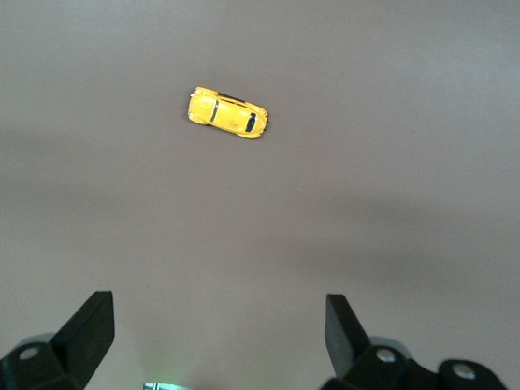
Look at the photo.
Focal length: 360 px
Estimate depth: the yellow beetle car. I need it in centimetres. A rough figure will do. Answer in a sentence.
The yellow beetle car sits 47 centimetres from the camera.
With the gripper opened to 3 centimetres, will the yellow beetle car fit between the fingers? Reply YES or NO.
NO
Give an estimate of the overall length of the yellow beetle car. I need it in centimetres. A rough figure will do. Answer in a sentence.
The span of the yellow beetle car along its longest direction is 11 centimetres.
